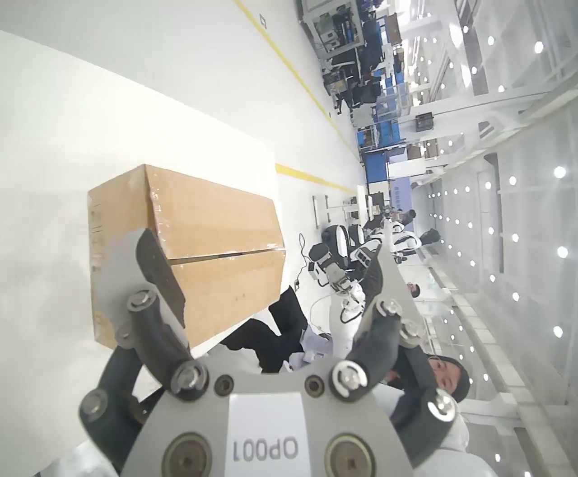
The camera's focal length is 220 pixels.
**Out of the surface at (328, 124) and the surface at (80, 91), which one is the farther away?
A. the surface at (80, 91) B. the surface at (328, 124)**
B.

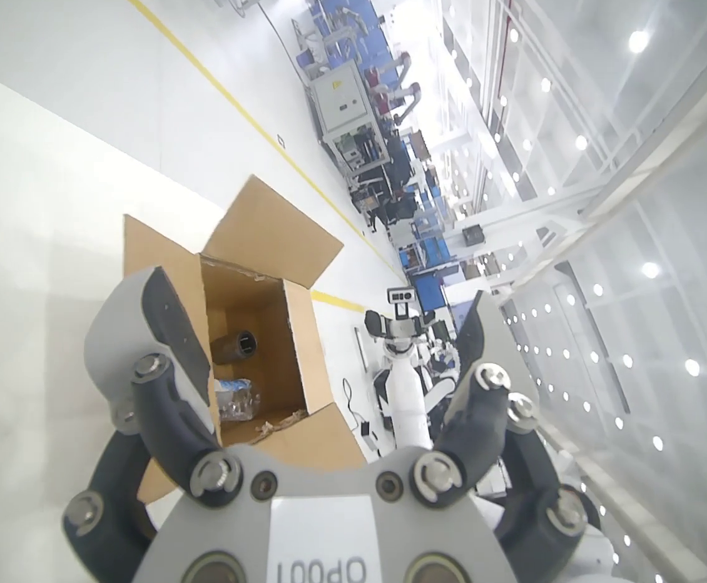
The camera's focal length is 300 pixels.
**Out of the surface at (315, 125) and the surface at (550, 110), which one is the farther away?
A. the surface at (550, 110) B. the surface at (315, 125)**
A.

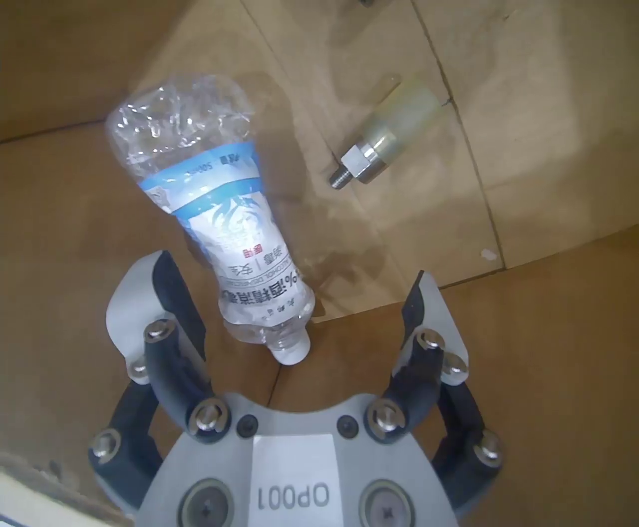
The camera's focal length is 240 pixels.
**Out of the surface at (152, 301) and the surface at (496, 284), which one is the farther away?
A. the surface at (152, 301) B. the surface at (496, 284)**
B.

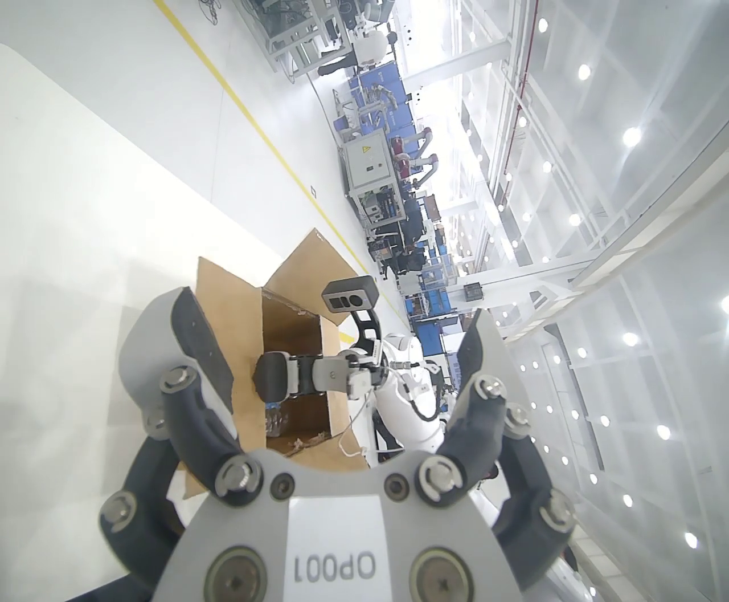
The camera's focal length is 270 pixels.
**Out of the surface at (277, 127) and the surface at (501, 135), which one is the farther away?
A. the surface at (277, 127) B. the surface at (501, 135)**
B.

